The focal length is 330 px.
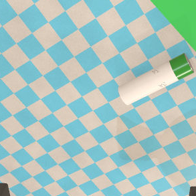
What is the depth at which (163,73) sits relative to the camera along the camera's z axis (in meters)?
0.21

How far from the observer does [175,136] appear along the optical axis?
9.65 inches

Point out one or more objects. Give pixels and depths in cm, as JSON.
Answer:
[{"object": "battery", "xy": [156, 79], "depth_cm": 20.9}]

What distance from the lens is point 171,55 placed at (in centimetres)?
21.4

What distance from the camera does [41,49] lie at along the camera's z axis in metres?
0.23

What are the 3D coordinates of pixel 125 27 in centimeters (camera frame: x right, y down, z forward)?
(1.8, -4.5, 20.9)

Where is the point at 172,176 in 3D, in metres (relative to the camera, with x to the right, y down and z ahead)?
(0.061, 0.064, 0.264)

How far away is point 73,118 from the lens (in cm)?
24.9

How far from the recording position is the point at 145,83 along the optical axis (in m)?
0.21

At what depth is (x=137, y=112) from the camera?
23.9 cm

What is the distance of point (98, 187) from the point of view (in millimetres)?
281
